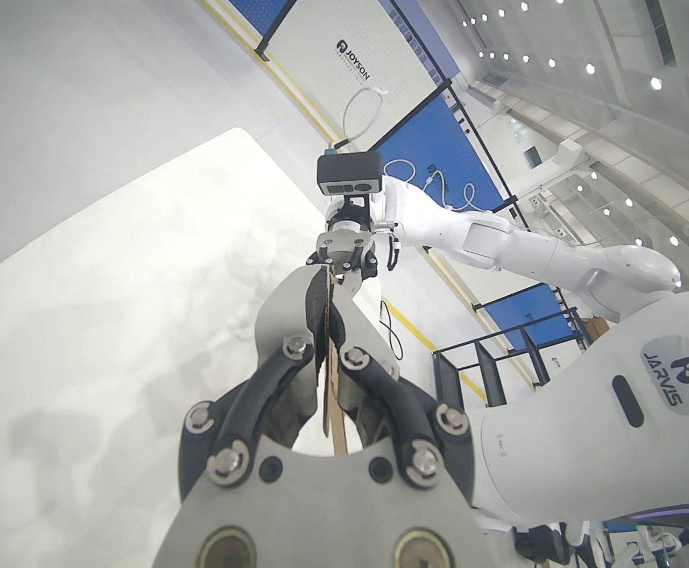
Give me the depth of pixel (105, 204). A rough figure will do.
32 centimeters
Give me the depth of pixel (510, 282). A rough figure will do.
331 centimeters
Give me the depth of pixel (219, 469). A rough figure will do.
5 centimeters
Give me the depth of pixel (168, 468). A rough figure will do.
26 centimeters
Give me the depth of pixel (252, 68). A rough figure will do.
215 centimeters
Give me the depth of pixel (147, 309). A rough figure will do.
31 centimeters
